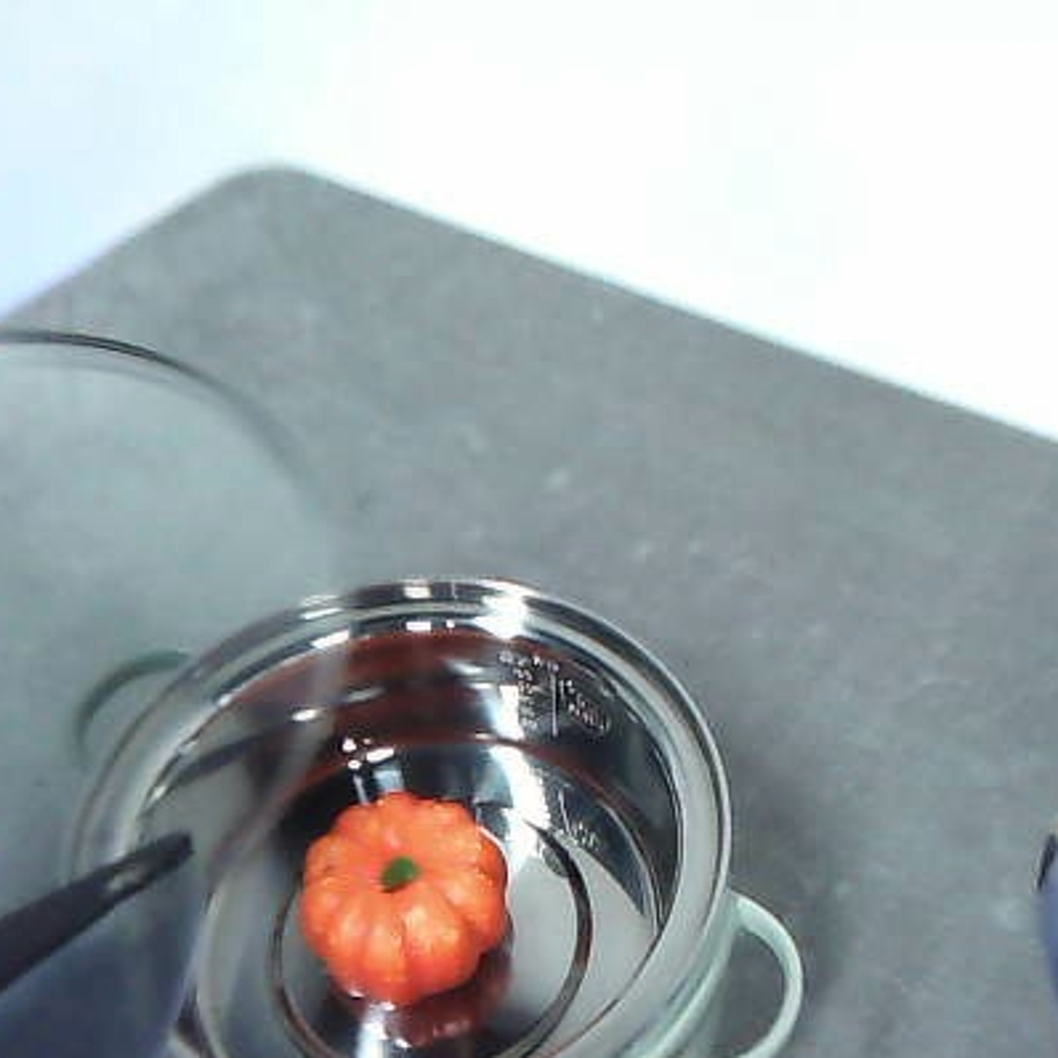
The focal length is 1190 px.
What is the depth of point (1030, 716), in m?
0.636
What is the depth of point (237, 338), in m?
0.839
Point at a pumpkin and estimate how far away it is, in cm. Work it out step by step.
Position in the image: (405, 883)
Opposite edges: (317, 956), (488, 838)
Apparent span = √((488 - 317)² + (956 - 838)²) = 208 px
Actual span ≈ 7.5 cm
Depth = focal length · actual span / apparent span = 1190 · 7.5 / 208 = 42.9 cm
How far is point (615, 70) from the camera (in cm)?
77.0
